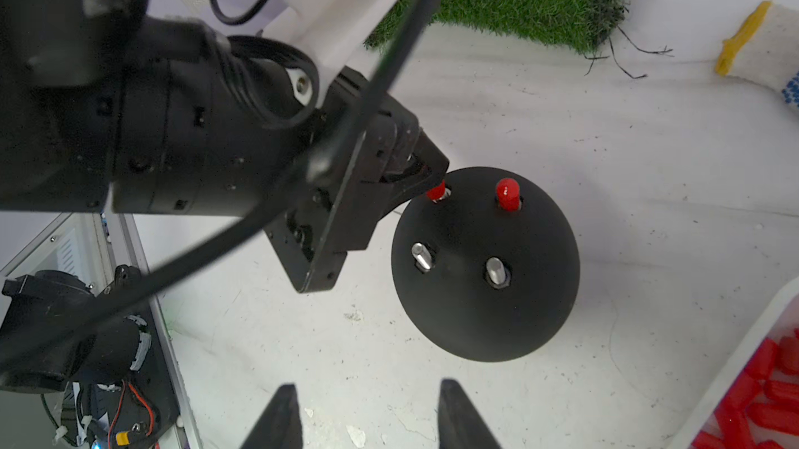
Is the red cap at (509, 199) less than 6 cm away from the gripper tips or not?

No

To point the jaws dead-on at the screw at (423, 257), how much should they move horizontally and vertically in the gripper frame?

Right: 3.3 cm, then down: 4.0 cm

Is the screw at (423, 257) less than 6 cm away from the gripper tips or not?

No

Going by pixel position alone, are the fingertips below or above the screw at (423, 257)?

Below

